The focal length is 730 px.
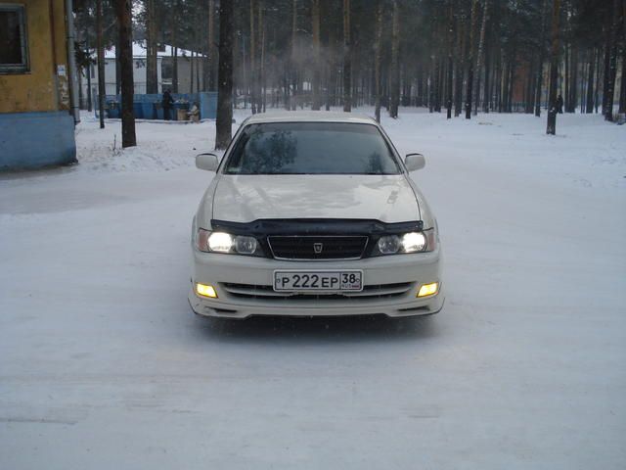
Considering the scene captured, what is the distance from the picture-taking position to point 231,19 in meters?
18.5

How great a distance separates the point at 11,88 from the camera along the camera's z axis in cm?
1443

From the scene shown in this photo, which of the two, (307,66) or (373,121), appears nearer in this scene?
(373,121)

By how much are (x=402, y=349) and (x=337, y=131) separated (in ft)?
7.54

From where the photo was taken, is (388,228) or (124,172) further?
(124,172)

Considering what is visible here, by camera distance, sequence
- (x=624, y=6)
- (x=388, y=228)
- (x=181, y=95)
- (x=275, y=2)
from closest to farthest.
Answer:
(x=388, y=228) → (x=624, y=6) → (x=181, y=95) → (x=275, y=2)

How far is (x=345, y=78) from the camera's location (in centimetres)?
3644

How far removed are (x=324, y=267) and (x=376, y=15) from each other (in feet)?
165

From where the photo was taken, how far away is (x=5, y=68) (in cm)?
1445

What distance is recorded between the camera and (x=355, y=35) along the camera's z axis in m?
58.0

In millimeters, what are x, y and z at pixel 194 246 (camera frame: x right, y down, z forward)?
(-804, 76, 4930)

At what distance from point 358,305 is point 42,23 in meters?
12.5

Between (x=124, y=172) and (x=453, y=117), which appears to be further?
(x=453, y=117)

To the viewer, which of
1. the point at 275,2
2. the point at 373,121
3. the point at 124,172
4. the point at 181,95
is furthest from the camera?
the point at 275,2

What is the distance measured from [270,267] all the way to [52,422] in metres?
1.57

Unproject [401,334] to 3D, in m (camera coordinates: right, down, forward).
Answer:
(0.61, 0.69, 5.05)

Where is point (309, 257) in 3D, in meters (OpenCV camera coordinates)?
(-0.02, 0.14, 4.62)

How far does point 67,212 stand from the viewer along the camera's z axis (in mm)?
9977

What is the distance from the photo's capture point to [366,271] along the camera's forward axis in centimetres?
458

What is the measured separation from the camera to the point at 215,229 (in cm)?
477

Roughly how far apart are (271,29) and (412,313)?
6996 centimetres

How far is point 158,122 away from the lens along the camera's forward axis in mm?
36531

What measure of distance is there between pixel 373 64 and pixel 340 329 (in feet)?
223
